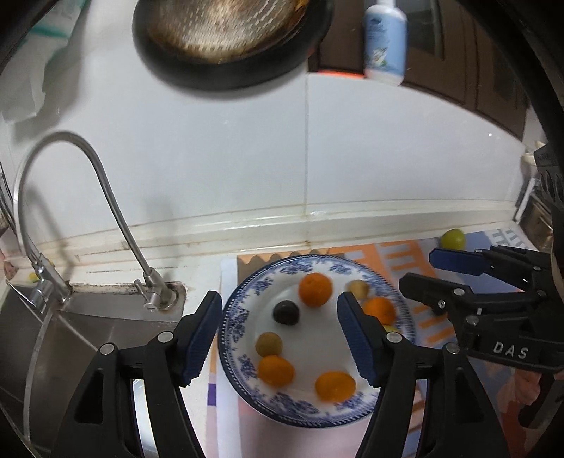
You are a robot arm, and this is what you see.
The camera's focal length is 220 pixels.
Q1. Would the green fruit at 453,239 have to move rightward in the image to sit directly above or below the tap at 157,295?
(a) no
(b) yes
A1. a

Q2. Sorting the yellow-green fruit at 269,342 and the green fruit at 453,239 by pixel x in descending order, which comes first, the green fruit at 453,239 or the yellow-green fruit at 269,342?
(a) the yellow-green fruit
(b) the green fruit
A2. b

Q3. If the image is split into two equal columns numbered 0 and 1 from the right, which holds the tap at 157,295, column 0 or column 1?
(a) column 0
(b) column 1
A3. b

